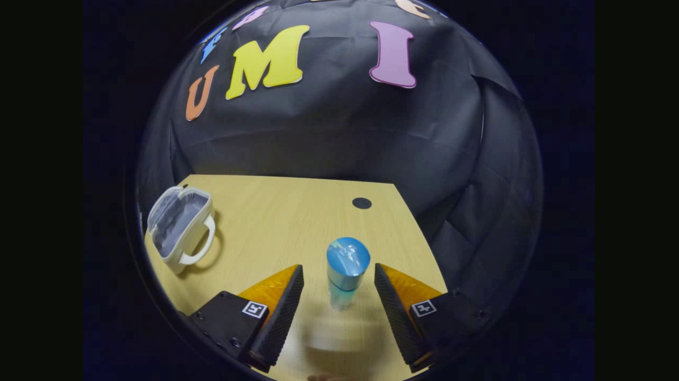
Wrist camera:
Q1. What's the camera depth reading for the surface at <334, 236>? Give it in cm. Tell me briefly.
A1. It's about 36 cm away.

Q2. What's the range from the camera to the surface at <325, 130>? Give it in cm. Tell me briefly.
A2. About 56 cm from the camera.

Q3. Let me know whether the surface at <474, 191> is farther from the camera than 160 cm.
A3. No

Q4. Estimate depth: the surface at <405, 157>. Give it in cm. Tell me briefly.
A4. Roughly 61 cm.

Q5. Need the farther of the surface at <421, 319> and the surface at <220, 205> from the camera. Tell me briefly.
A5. Looks like the surface at <220, 205>.

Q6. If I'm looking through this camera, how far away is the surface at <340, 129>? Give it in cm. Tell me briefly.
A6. About 56 cm from the camera.

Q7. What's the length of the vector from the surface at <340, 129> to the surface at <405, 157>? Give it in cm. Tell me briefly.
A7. About 26 cm apart.

